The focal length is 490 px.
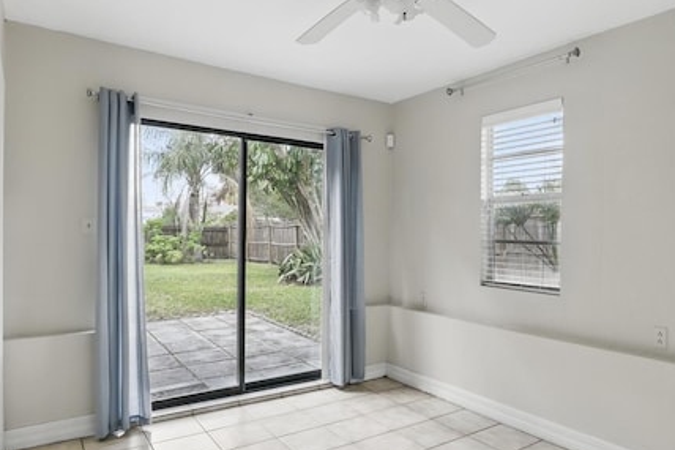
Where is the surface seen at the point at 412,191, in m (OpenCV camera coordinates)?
(0.71, -0.31, 4.55)

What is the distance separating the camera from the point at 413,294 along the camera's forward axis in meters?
4.53

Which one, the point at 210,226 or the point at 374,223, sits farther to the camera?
the point at 374,223

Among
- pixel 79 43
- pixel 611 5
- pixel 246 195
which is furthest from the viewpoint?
pixel 246 195

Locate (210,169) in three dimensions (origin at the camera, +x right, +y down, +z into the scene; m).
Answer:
(-0.98, -0.43, 4.02)

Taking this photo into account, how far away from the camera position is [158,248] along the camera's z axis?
3794mm

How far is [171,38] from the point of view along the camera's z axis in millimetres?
3410

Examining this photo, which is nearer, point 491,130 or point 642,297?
point 642,297

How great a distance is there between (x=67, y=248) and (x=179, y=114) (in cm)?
119

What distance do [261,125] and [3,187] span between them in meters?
1.77

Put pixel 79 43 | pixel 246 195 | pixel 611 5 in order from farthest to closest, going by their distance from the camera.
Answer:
pixel 246 195
pixel 79 43
pixel 611 5

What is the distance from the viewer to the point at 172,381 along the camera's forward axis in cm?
392

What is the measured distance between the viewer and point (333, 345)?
437 centimetres

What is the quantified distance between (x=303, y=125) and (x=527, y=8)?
2.11 metres

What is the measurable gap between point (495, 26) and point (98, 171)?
2734 mm

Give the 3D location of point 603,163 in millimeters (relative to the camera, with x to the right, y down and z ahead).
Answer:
(1669, -385, 2930)

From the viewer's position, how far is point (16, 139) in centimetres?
328

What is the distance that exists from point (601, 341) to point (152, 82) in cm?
351

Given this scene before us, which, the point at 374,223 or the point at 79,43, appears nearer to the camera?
the point at 79,43

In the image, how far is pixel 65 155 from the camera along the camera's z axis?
3416mm

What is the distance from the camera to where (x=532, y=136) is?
11.4 feet

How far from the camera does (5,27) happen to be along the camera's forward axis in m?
3.22

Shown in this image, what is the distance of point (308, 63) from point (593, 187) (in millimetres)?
2233
